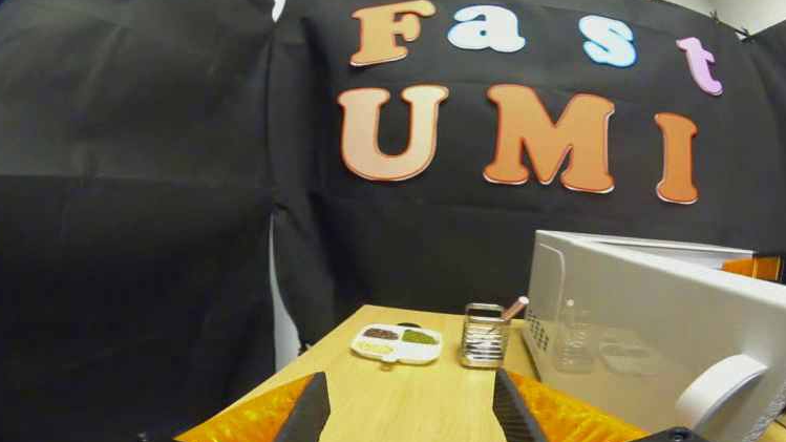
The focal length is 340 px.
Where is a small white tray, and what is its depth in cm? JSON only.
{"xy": [394, 352], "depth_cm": 54.5}
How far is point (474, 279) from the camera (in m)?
0.932
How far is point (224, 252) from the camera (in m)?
0.787
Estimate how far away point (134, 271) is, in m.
0.516
